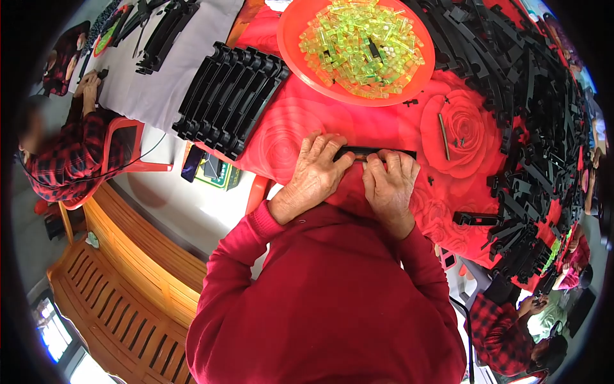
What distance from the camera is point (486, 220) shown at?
0.37m

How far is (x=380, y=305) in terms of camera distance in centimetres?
20.3

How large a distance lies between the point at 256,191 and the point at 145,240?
0.92 m

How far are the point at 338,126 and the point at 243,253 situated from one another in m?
0.27

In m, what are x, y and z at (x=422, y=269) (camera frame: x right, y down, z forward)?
(0.202, 0.130, 0.308)

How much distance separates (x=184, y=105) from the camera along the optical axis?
0.943 feet

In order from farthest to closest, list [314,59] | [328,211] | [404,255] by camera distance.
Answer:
[328,211]
[404,255]
[314,59]

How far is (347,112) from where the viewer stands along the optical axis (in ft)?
1.04

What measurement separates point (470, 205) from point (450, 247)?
116 millimetres

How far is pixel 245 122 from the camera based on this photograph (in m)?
0.31

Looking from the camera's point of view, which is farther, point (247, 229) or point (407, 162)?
point (247, 229)

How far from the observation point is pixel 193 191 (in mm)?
941

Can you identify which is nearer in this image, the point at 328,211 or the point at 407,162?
the point at 407,162

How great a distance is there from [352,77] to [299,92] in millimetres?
96

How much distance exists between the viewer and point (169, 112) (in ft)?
1.01

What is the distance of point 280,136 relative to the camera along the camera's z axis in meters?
0.33

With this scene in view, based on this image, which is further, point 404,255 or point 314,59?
point 404,255

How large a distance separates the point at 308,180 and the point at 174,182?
104.6 cm

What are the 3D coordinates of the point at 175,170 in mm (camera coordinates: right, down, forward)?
(-793, -168, 916)

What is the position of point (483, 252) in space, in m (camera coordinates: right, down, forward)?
(0.506, 0.159, 0.408)

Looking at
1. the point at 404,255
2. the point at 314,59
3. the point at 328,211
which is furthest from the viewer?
the point at 328,211

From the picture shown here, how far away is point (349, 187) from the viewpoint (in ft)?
1.16

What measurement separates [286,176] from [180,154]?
89.8cm
